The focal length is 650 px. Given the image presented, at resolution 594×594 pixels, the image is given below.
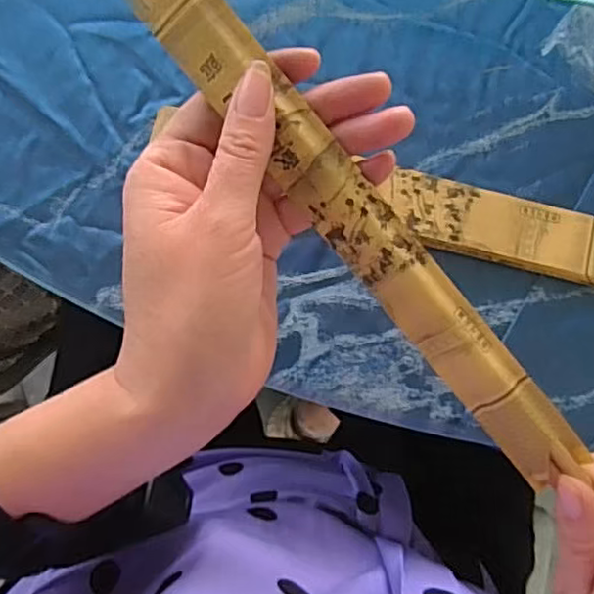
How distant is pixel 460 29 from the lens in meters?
0.328

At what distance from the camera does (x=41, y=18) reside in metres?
0.313

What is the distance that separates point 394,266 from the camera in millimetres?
243

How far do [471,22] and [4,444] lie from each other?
29.4 cm

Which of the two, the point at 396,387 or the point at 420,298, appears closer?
the point at 420,298

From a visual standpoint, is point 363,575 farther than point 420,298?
Yes

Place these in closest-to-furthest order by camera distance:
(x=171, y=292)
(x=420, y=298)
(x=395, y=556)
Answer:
(x=171, y=292)
(x=420, y=298)
(x=395, y=556)

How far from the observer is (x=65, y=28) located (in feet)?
1.028

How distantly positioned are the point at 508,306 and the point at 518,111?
0.103 metres

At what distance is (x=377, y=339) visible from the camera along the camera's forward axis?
1.024 ft

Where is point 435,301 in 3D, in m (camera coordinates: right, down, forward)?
(0.054, 0.001, 0.247)

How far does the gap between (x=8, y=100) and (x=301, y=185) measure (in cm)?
16.2

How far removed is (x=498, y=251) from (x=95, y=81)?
0.213m

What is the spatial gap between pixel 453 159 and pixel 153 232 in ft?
0.560

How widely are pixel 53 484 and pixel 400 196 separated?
0.194 m

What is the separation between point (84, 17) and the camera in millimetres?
314

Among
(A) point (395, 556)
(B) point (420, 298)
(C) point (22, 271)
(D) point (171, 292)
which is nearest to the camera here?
(D) point (171, 292)

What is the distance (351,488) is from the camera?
42.9 cm

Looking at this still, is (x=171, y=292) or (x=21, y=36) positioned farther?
(x=21, y=36)

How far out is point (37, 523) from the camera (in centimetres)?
25.7

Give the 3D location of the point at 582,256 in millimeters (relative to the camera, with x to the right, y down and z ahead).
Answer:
(142, -20, 313)

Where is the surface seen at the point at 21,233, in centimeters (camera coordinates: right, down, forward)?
(-12.8, -3.0, 30.5)

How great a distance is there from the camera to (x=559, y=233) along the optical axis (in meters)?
0.313
